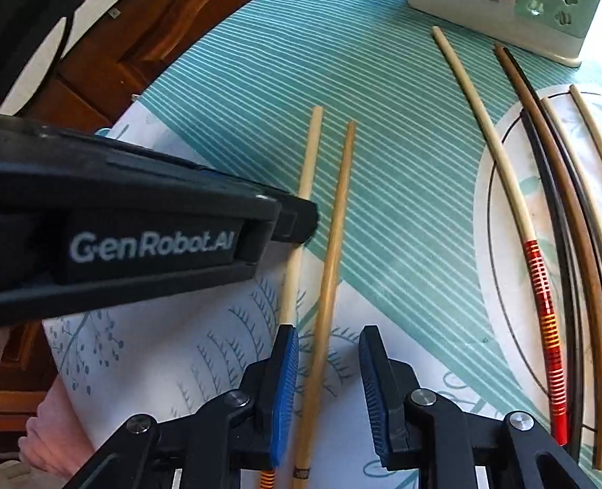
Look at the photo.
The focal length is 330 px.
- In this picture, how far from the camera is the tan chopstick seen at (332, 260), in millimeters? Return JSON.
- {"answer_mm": 142}
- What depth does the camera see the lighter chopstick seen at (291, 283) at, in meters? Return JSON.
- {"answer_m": 0.141}
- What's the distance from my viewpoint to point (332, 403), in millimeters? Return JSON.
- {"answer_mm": 122}
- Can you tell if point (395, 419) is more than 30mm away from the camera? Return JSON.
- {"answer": true}
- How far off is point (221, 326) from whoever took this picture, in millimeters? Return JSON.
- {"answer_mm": 147}
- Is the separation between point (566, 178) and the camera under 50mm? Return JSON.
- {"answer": false}
